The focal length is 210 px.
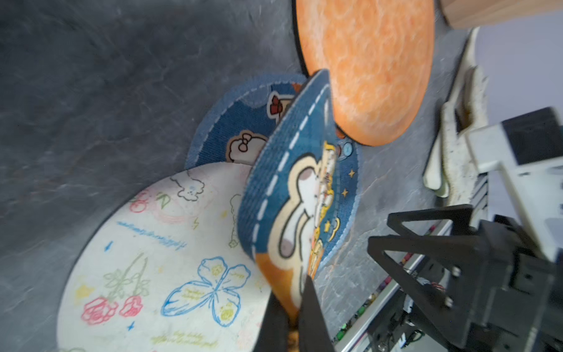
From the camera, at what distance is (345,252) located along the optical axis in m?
0.240

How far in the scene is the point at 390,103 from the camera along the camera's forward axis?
0.747 feet

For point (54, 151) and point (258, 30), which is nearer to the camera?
point (54, 151)

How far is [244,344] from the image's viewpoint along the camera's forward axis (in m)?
0.190

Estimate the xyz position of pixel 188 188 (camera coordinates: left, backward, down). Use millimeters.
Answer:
(63, -144, 7)

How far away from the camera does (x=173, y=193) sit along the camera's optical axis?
0.141 meters

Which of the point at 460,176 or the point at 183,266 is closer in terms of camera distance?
the point at 183,266

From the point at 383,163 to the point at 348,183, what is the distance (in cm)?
6.3

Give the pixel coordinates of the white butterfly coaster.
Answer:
[166,261]

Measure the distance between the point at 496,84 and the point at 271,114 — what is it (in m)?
0.426

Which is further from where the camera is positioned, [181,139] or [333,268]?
[333,268]

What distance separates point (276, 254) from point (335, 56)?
0.173m

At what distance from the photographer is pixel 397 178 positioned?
26.9cm

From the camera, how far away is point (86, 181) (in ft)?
0.390

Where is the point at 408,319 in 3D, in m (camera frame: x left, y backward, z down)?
(-0.189, -0.315, 0.200)

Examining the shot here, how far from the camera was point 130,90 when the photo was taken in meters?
0.121

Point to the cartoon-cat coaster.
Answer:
(293,196)

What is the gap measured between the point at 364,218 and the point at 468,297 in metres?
0.129

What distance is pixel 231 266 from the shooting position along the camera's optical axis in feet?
0.560
